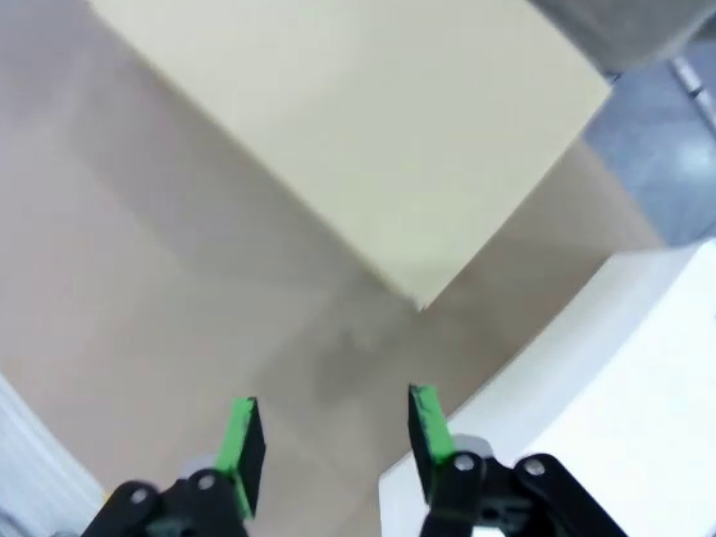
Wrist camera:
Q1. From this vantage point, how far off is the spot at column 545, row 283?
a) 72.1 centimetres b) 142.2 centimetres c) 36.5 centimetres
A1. c)

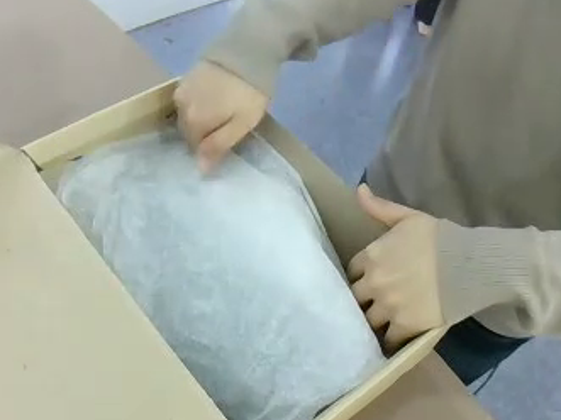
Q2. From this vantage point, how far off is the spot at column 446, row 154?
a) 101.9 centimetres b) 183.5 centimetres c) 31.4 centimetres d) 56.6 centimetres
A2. d)

